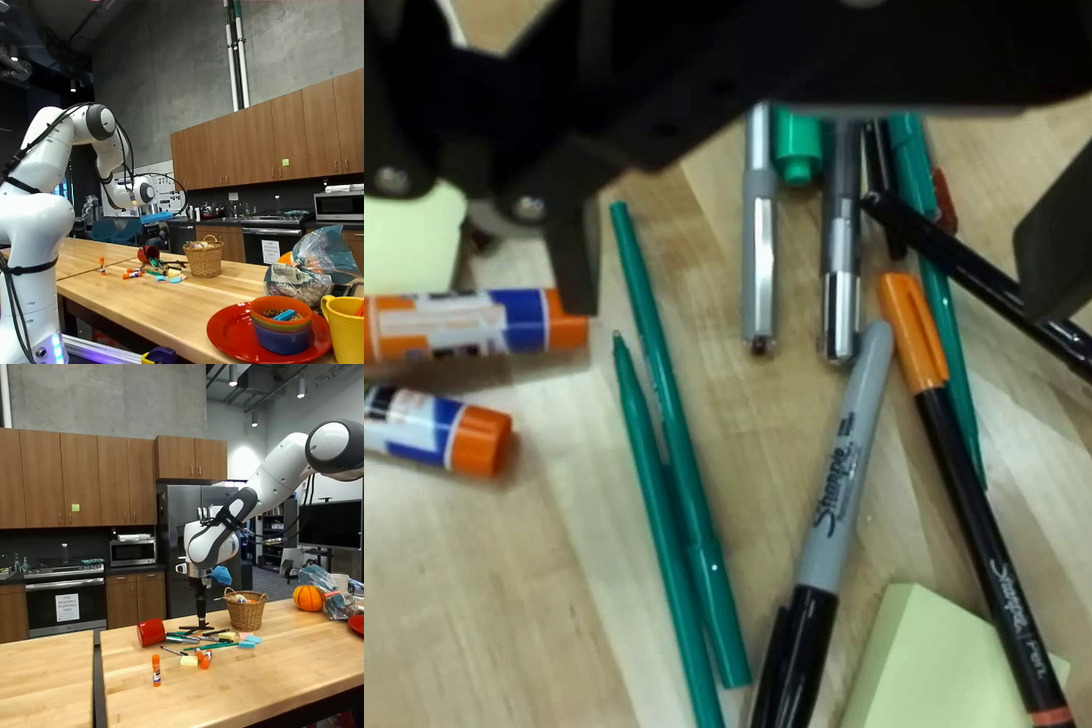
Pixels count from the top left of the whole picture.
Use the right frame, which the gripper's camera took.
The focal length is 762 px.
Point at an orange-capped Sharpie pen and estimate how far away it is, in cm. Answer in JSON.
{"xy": [976, 509], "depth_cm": 20.6}
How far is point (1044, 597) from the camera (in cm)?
21.5
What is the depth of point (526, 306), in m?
0.211
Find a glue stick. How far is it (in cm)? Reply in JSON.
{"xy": [434, 325], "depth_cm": 20.7}
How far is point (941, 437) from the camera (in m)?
0.213
